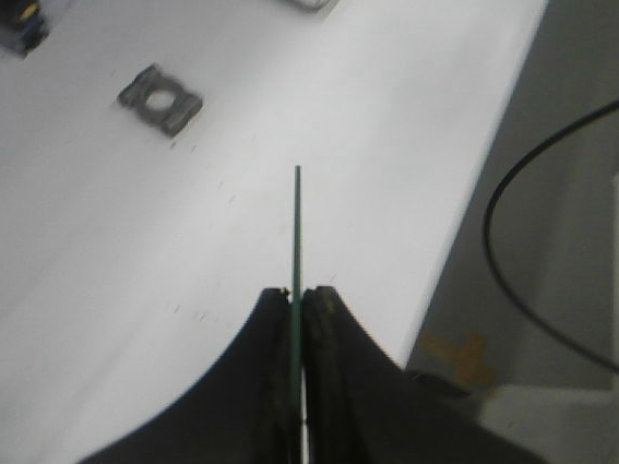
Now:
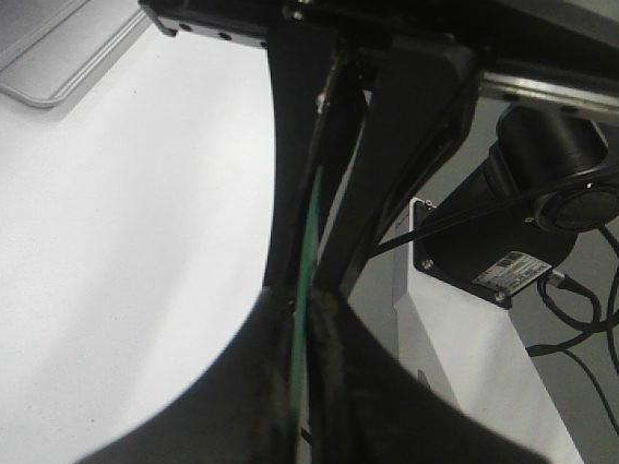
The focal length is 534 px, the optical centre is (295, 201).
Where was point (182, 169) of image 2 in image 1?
[417, 54]
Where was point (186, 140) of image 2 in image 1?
[421, 30]
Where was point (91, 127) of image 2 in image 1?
[346, 22]
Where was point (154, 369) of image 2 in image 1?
[392, 197]
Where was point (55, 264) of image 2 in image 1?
[324, 121]
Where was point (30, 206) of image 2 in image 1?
[307, 81]
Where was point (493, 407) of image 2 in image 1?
out of view
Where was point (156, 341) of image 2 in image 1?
[394, 179]
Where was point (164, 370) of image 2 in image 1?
[399, 199]
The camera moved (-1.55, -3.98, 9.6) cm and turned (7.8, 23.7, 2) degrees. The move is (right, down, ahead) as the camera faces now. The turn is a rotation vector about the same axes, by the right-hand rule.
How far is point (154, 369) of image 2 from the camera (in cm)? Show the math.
Match in image 1: (392, 197)
Lens distortion: small
Corrected for the turn = (392, 197) rotated by (-7.8, -23.7, -2) degrees = (168, 272)
Disparity in y = 272 - 369 = -97 px
Pixels from centre = 272 - 201 = 71 px
Depth = (focal length * move down - pixels from centre * move ahead) / disparity = (534 * (-3.98) - 71 * 9.6) / (-97) = (-2125.32 - 681.6) / (-97) = -2806.92 / (-97) = 28.9 cm
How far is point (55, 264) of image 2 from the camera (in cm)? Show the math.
Match in image 1: (324, 121)
Lens distortion: small
Corrected for the turn = (324, 121) rotated by (-7.8, -23.7, -2) degrees = (93, 196)
Disparity in y = 196 - 264 = -68 px
Pixels from centre = 196 - 201 = -5 px
Depth = (focal length * move down - pixels from centre * move ahead) / disparity = (534 * (-3.98) - (-5) * 9.6) / (-68) = (-2125.32 - (-48)) / (-68) = -2077.32 / (-68) = 30.5 cm
